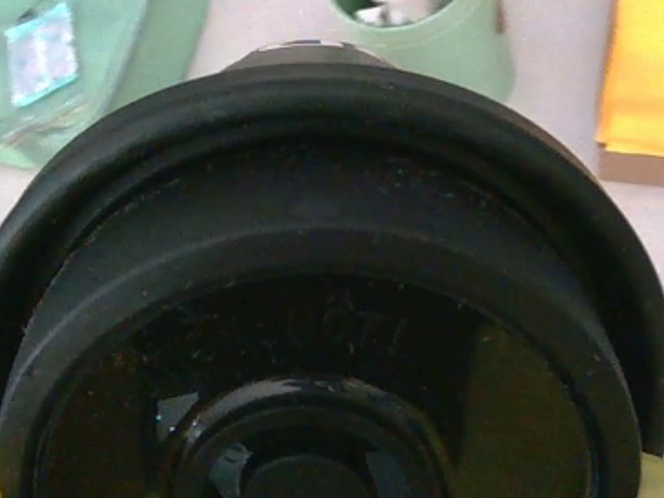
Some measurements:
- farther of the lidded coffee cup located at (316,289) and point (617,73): point (617,73)
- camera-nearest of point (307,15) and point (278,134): point (278,134)
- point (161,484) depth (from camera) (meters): 0.077
